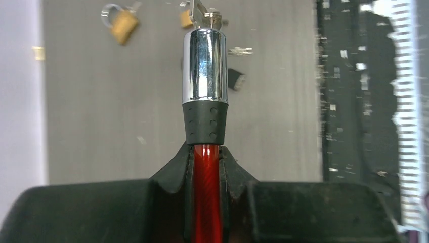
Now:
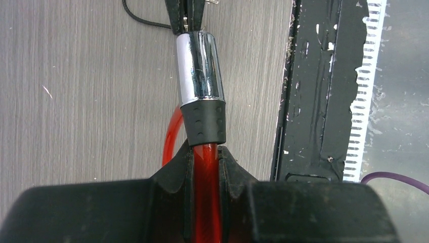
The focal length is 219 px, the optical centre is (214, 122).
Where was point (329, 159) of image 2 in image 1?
[380, 172]
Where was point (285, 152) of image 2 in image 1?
[331, 169]
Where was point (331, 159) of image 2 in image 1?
[383, 173]
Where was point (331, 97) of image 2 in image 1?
[372, 113]
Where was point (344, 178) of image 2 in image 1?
[402, 192]
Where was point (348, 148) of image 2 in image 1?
[399, 160]
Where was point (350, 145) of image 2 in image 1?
[402, 157]
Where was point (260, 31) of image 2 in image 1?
[290, 67]
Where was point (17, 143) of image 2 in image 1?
[126, 177]
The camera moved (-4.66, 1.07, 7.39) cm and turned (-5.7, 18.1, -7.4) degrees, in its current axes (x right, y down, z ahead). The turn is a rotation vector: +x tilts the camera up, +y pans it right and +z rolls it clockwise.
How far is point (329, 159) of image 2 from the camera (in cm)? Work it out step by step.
Match in image 1: (380, 172)
Lens distortion: small
With the camera's turn undone = (380, 172) rotated by (5.7, -18.1, 7.4) degrees = (283, 157)
Shift in x = 283 − 329 = -46 px
Pixels from centre = 283 − 214 = 69 px
Depth = (focal length × move right − pixels from centre × move ahead) ÷ shift = (219 × (-4.66) − 69 × 7.39) ÷ (-46) = (-1020.54 − 509.91) ÷ (-46) = -1530.45 ÷ (-46) = 33.3 cm
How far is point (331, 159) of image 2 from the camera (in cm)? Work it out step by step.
Match in image 1: (383, 173)
Lens distortion: small
With the camera's turn undone = (383, 173) rotated by (5.7, -18.1, 7.4) degrees = (285, 158)
Shift in x = 285 − 331 = -46 px
Pixels from centre = 285 − 214 = 71 px
Depth = (focal length × move right − pixels from centre × move ahead) ÷ shift = (219 × (-4.66) − 71 × 7.39) ÷ (-46) = (-1020.54 − 524.69) ÷ (-46) = -1545.23 ÷ (-46) = 33.6 cm
